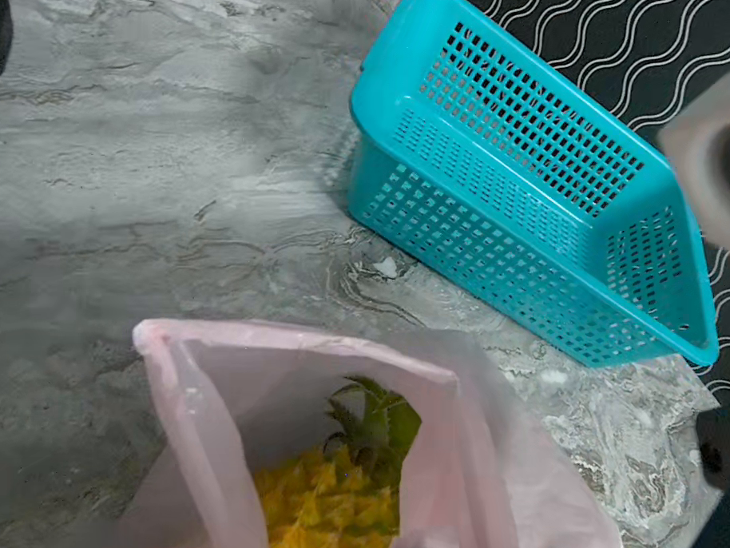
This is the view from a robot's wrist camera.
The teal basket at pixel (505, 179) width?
About 35.1 centimetres.
